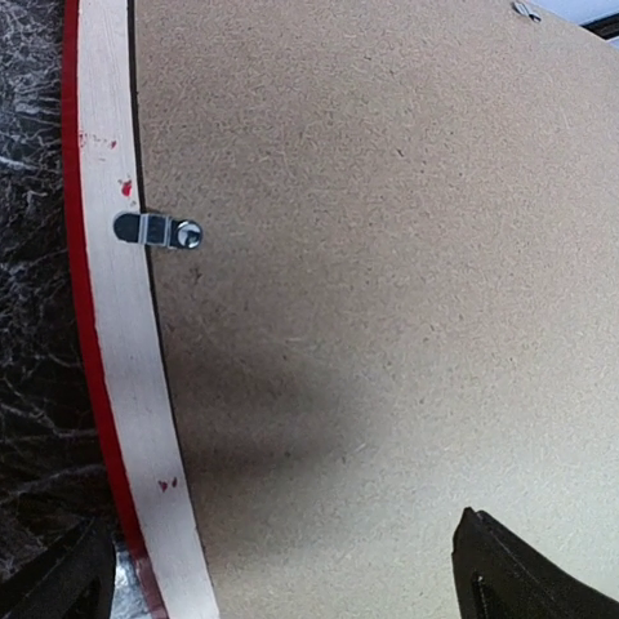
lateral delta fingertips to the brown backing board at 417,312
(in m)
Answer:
For the brown backing board at 417,312: 0.048 meters right.
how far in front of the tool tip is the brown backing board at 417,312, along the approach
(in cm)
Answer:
Around 7.9 centimeters to go.
